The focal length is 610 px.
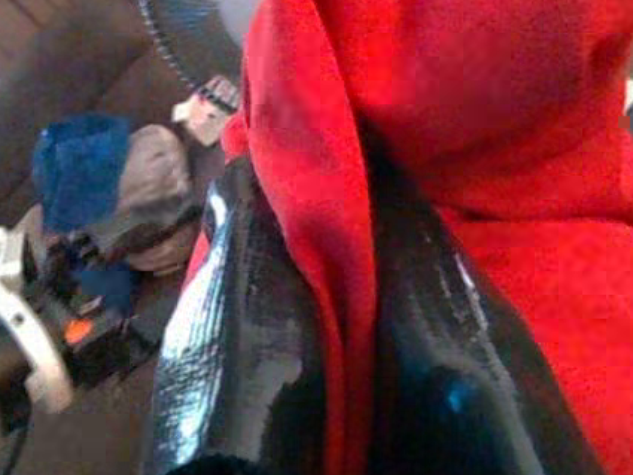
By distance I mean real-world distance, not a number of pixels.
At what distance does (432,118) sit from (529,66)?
12 millimetres

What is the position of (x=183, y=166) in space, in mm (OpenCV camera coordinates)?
(-199, -108, 886)

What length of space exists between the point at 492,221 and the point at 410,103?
2.9 cm

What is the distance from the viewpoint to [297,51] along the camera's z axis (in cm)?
6.5

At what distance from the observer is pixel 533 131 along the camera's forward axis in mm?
77

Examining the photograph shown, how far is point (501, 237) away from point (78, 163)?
2.750 feet

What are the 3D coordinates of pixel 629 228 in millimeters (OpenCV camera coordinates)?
(48, -2, 96)

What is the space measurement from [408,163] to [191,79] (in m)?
0.528

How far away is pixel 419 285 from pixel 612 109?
0.136 feet

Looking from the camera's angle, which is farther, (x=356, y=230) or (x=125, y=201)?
(x=125, y=201)

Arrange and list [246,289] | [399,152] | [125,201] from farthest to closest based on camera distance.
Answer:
1. [125,201]
2. [399,152]
3. [246,289]

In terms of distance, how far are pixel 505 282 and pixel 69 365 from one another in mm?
241

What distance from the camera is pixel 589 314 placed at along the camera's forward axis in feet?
0.282

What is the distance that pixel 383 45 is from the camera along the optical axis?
72mm

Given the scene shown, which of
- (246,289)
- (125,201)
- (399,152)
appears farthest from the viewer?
(125,201)

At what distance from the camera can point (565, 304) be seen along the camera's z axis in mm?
87

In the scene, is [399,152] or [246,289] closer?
[246,289]

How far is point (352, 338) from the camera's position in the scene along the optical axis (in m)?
0.062

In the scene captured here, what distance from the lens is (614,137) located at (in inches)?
3.40

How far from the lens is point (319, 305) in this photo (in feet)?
0.200

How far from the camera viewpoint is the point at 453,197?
89mm

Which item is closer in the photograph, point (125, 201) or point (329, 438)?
point (329, 438)

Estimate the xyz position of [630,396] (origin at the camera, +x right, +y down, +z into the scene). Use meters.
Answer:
(0.039, 0.020, 0.080)
